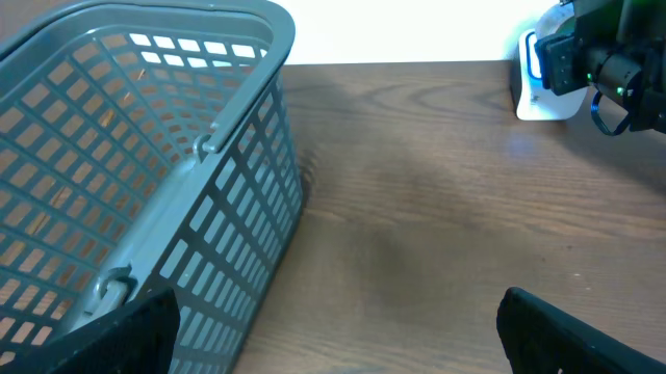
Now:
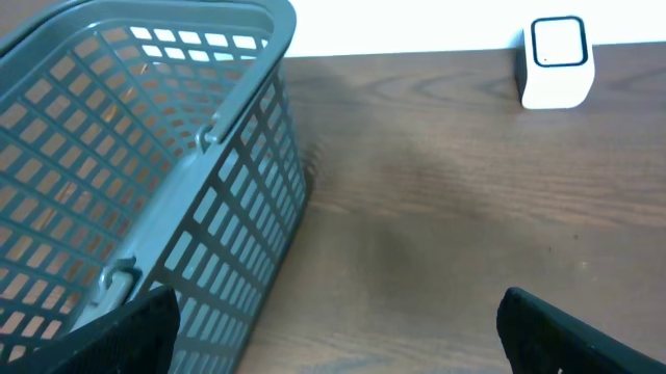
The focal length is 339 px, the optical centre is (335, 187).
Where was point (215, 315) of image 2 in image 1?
[209, 323]
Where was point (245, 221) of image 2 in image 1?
[240, 229]
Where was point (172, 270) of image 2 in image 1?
[167, 278]
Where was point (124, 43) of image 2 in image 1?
[123, 49]
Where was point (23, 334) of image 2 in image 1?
[13, 339]
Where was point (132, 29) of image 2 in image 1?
[132, 36]
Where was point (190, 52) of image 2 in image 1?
[189, 59]
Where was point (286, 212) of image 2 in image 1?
[282, 220]
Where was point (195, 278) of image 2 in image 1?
[190, 287]
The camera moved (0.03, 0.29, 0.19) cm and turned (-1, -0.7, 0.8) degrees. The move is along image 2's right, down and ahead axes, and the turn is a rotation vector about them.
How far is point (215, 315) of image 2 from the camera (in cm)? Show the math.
In image 1: (209, 323)
Lens distortion: small
Corrected for the turn = (209, 323) rotated by (1, 0.7, -0.8) degrees = (216, 317)
Shift in y = 317 − 315 = 2 px, too small to triangulate
Estimated depth ≈ 30.4 cm
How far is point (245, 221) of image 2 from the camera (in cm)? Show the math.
In image 1: (240, 229)
Lens distortion: small
Corrected for the turn = (240, 229) rotated by (1, 0.7, -0.8) degrees = (245, 224)
Shift in y = 224 − 221 = 3 px, too small to triangulate
Estimated depth ≈ 30.6 cm
